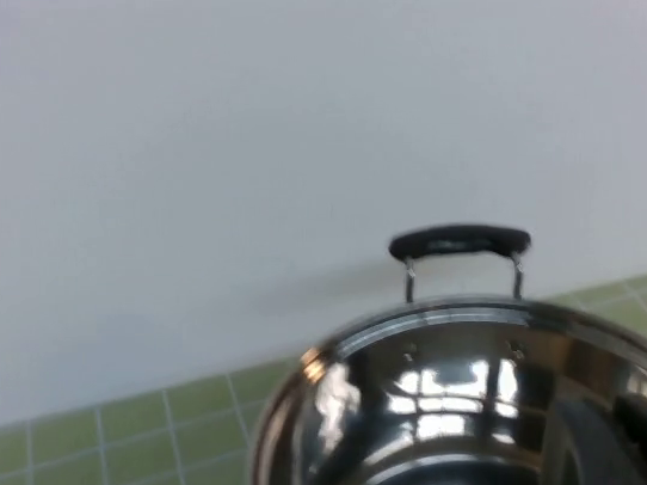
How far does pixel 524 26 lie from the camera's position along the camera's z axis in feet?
1.546

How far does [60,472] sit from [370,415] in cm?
23.4

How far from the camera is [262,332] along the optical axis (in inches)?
22.06

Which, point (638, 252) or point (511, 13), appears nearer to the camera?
point (511, 13)

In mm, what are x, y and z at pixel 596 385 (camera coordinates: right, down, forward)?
(147, 77, 390)

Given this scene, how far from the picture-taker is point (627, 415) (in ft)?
0.338

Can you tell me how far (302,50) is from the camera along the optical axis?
0.428 meters

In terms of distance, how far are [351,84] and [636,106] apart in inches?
9.28

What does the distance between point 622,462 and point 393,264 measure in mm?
475

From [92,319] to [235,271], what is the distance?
0.344 ft

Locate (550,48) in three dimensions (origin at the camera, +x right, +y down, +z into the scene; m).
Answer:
(0.151, -0.129, 0.489)

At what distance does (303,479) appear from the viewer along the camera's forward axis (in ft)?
1.247

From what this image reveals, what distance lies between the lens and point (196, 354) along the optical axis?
1.817 ft

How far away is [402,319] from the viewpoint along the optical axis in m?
0.411

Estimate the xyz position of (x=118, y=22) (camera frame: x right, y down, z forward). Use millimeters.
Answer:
(-108, -116, 386)

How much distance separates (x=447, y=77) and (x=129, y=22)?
0.202 metres

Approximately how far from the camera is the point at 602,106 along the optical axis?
534 millimetres

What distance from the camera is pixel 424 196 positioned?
52.9 centimetres

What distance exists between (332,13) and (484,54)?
0.113 meters

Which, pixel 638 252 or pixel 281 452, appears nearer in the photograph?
pixel 281 452

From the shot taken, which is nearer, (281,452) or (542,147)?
(281,452)
